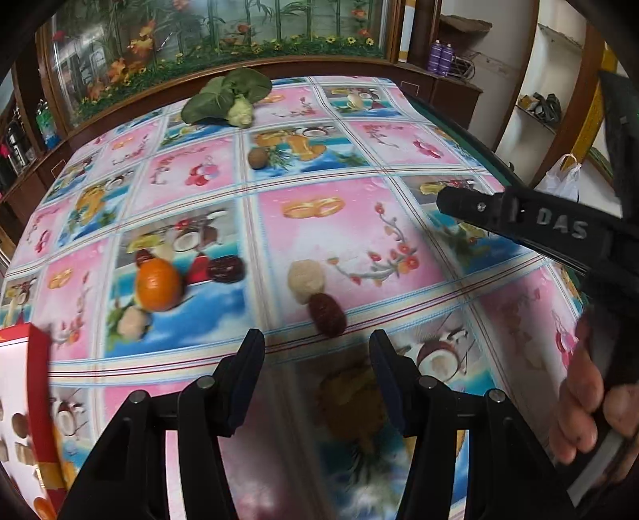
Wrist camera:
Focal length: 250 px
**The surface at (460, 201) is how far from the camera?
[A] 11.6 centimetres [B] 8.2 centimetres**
A

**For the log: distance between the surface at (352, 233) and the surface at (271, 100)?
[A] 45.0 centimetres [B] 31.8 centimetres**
B

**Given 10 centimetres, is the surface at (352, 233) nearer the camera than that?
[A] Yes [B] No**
B

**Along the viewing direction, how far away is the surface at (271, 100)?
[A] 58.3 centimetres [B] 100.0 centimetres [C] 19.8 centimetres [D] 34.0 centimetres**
D

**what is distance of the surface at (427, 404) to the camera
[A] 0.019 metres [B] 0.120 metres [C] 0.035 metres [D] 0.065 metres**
D

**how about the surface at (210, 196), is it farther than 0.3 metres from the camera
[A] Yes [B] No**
B

